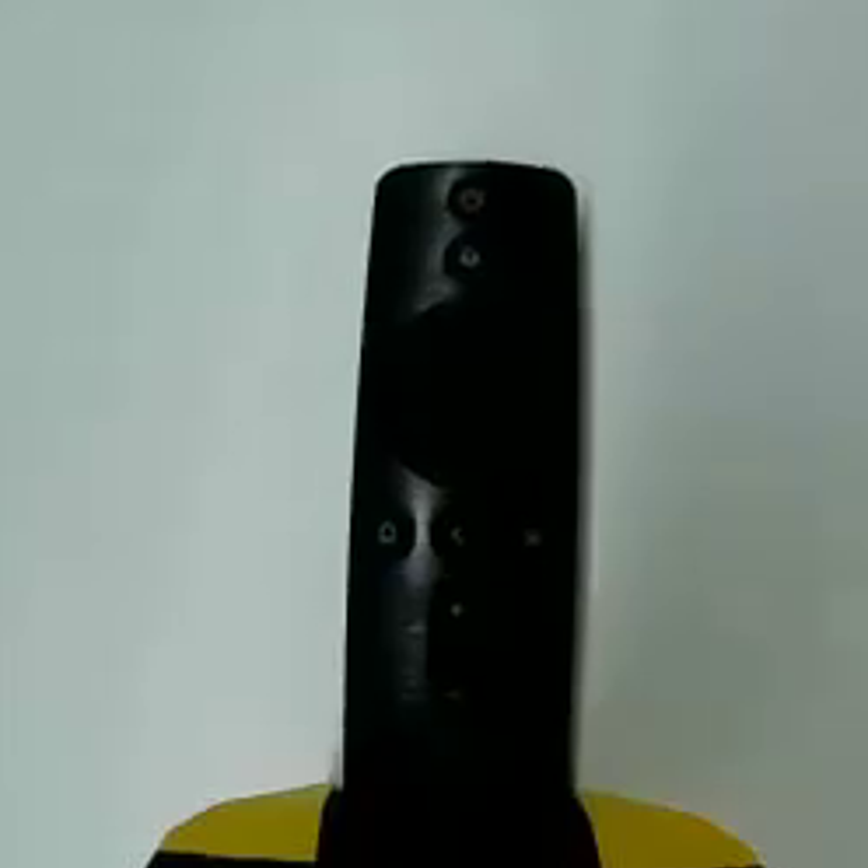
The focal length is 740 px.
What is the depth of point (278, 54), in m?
0.155
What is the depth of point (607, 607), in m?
0.131
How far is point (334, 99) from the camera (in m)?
0.152
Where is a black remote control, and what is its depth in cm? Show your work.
Position in the image: (467, 435)
Edges: (351, 578), (575, 585)
Apparent size = sqrt((575 - 351)**2 + (585 - 578)**2) = 224 px
Actual size ~ 3.6 cm
Depth = focal length * actual size / apparent size = 740 * 3.6 / 224 = 11.9 cm
